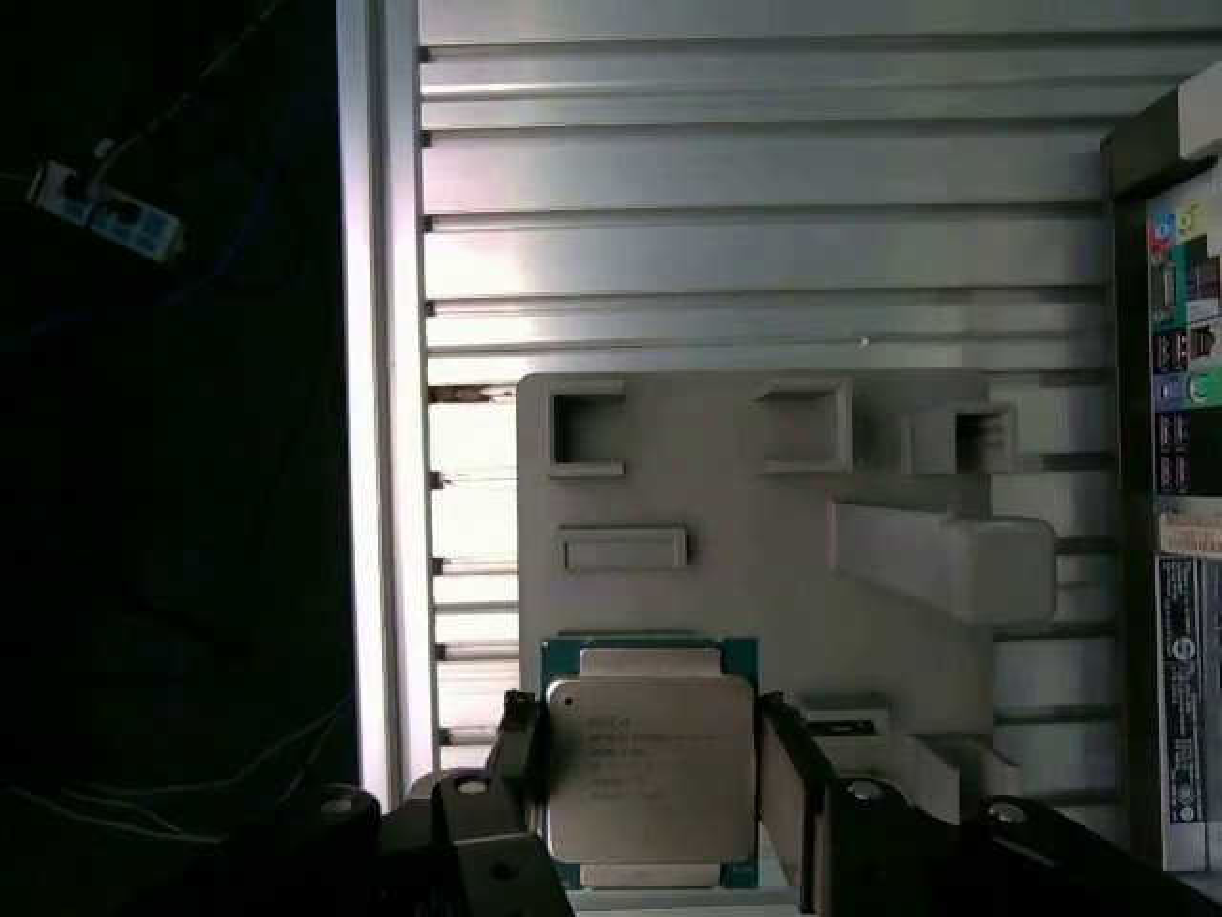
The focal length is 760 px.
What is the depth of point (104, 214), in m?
1.17
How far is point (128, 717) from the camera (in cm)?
118.0
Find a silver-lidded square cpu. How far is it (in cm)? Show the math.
Position in the image: (652, 782)
Edge pixels: (649, 649), (652, 861)
Size in pixels = sqrt((652 - 649)^2 + (861 - 649)^2) = 212 px
Physical size ≈ 4.2 cm
Depth = focal length * physical size / size in pixels = 760 * 4.2 / 212 = 15.1 cm
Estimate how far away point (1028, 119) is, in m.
0.35
